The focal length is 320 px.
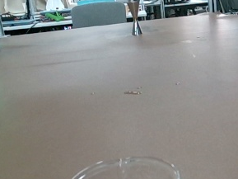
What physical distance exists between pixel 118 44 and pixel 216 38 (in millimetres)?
294

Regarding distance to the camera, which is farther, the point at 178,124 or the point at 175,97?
the point at 175,97

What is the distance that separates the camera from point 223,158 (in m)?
0.254

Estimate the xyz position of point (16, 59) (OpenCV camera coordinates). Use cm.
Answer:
(-27.4, -8.2, 92.6)

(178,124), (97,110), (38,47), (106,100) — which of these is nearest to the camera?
(178,124)

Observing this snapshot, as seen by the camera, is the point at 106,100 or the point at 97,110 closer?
the point at 97,110

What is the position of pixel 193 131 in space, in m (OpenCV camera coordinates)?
(0.074, 0.042, 0.312)

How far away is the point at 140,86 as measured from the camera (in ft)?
1.628

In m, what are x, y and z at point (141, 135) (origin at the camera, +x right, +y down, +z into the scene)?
(0.024, 0.047, 0.323)

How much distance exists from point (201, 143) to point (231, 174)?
0.187 feet

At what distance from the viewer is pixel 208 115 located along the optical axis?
0.345 metres

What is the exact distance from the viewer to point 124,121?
0.369 meters

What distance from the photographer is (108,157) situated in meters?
0.291

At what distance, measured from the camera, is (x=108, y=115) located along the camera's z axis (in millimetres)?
395

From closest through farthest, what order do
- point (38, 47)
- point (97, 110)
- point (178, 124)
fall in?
point (178, 124), point (97, 110), point (38, 47)

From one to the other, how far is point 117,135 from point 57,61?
0.512 metres

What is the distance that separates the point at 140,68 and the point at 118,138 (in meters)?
0.311

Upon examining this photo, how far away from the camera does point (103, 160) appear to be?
0.942 feet

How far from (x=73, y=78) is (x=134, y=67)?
118 millimetres

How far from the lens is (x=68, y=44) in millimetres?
1122

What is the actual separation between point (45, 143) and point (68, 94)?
0.581ft

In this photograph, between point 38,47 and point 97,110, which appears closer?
point 97,110

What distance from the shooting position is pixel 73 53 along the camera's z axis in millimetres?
916
